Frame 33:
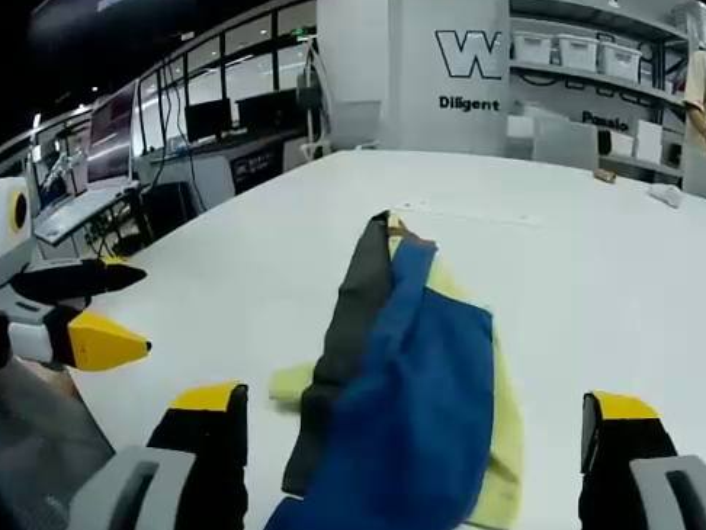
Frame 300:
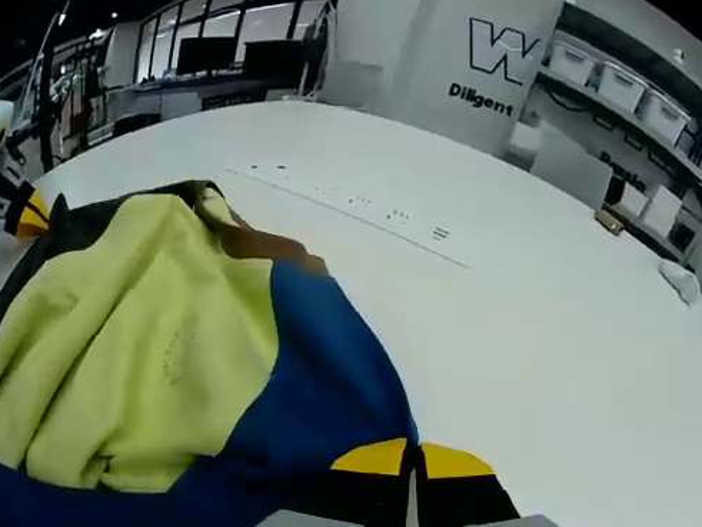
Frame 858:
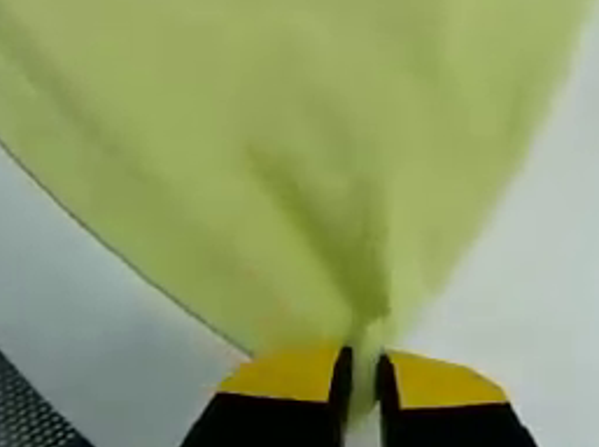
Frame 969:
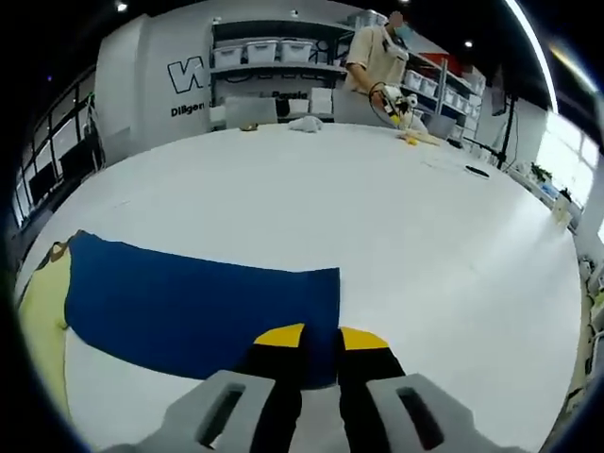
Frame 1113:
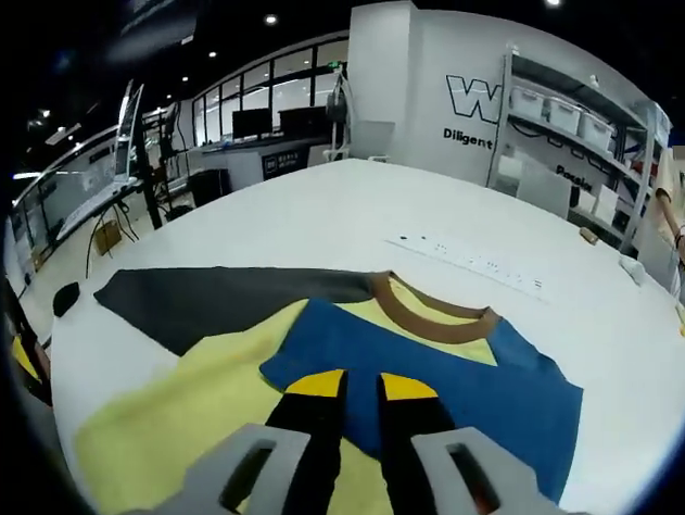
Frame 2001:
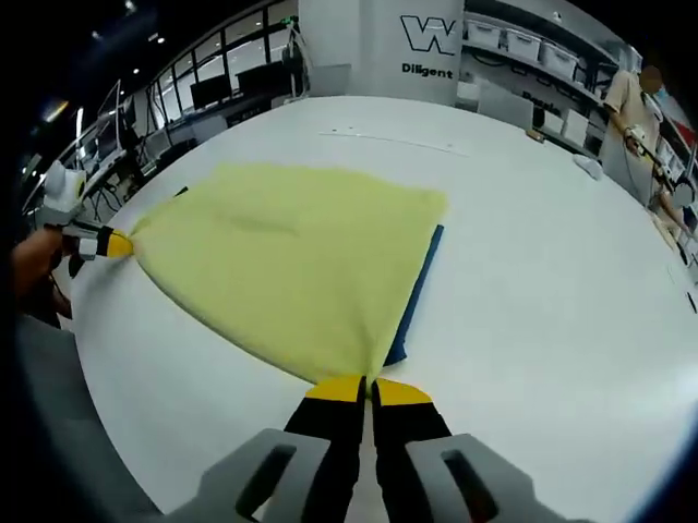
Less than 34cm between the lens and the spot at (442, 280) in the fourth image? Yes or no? Yes
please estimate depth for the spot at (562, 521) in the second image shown 7.6cm
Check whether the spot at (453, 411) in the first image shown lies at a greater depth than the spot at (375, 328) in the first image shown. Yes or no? No
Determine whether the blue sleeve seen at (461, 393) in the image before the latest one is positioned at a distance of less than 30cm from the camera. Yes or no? Yes
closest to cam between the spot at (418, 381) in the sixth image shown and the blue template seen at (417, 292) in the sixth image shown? The spot at (418, 381) in the sixth image shown
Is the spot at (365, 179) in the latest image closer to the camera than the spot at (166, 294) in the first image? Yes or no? Yes
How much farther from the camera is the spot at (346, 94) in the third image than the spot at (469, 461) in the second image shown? 5.6cm
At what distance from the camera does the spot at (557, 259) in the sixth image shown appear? 17.9cm
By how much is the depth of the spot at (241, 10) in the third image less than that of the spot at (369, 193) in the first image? 53.6cm
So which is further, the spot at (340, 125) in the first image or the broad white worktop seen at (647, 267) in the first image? The spot at (340, 125) in the first image
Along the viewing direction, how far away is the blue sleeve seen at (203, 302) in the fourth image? 13.1cm
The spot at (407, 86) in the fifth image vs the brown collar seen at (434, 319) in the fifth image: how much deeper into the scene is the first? 150.9cm
